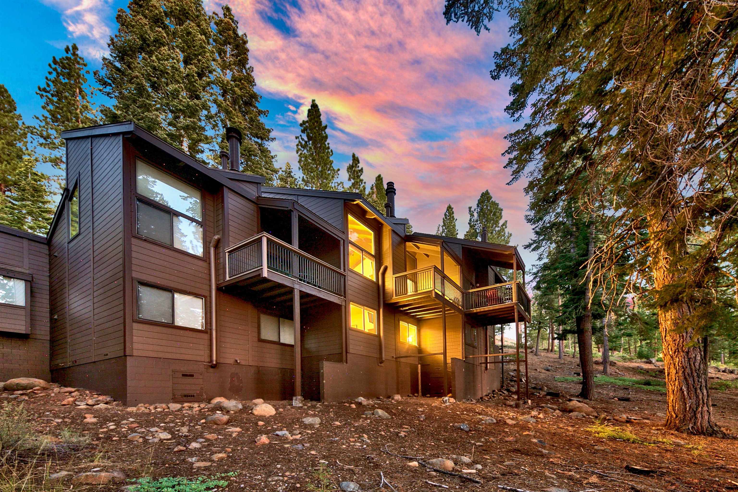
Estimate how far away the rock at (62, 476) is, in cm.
351.4
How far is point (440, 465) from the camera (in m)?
4.836
